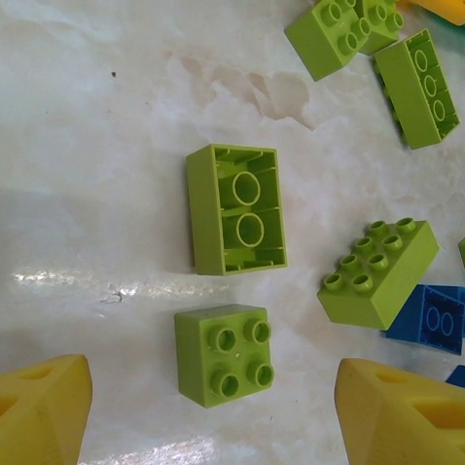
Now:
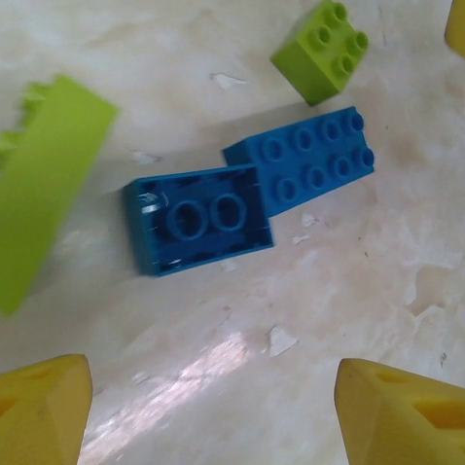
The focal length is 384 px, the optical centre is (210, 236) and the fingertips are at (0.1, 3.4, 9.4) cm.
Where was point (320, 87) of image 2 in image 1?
out of view
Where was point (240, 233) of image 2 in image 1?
[449, 338]
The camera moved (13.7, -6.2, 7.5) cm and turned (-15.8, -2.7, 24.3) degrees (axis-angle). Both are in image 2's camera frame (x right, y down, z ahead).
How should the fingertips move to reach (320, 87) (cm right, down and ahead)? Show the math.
Match in image 1: out of view, so can't triangulate
Depth by eye ~ 17.2 cm
Right of the camera = (x - centre x) * depth / focal length = (320 - 210) * 17.2 / 384 = 4.9 cm
Down from the camera = (y - centre y) * depth / focal length = (87 - 236) * 17.2 / 384 = -6.7 cm
From the fingertips = (right, down, depth) - fingertips = (4.9, -6.7, 17.2) - (0.1, 3.4, 9.4) = (4.8, -10.1, 7.8) cm
Between the fingers? no
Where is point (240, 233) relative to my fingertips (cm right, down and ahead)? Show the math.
Match in image 1: (449, 338)
Lens distortion: small
Without the rotation = (449, 338) rotated by (15.8, 2.7, -24.3) degrees = (474, 121)
Disparity in x = 474 - 240 = 234 px
Pixels from centre = 474 - 210 = 264 px
Depth = (focal length * move right - pixels from centre * move ahead) / disparity = (384 * 13.7 - 264 * 7.5) / 234 = (5260.8 - 1980) / 234 = 3280.8 / 234 = 14.0 cm
Right of the camera = (x - centre x) * depth / focal length = (240 - 210) * 14.0 / 384 = 1.1 cm
Down from the camera = (y - centre y) * depth / focal length = (233 - 236) * 14.0 / 384 = -0.1 cm
From the fingertips = (right, down, depth) - fingertips = (1.1, -0.1, 14.0) - (0.1, 3.4, 9.4) = (1.0, -3.5, 4.6) cm
Between the fingers? no
